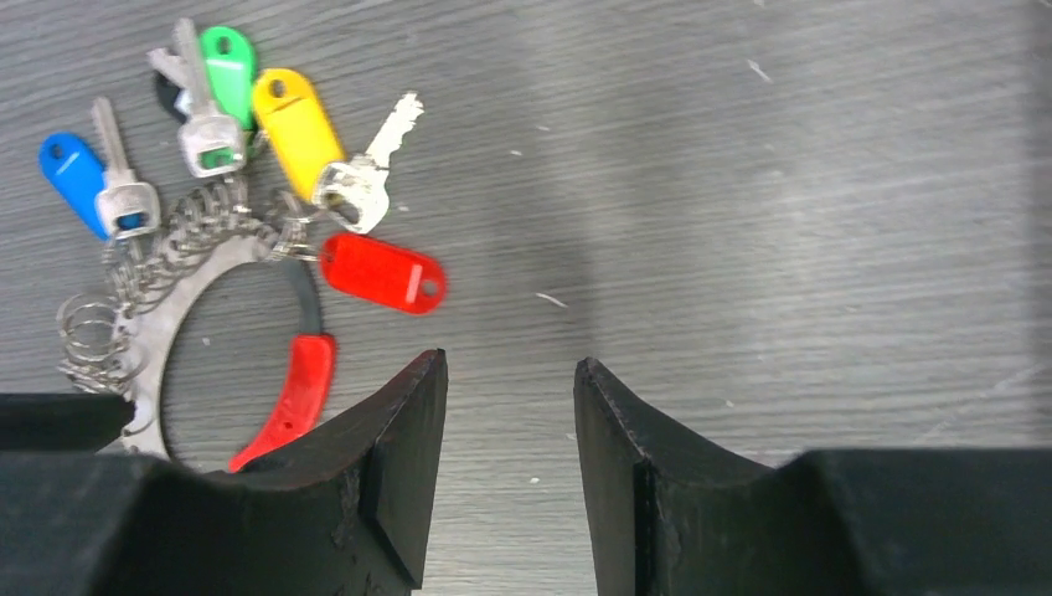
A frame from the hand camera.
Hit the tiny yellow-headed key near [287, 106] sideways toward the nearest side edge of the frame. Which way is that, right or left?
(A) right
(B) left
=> B
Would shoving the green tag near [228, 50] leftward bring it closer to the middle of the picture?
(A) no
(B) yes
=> A
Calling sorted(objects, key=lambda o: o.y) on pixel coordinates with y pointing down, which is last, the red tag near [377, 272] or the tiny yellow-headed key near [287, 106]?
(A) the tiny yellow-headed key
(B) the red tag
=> B
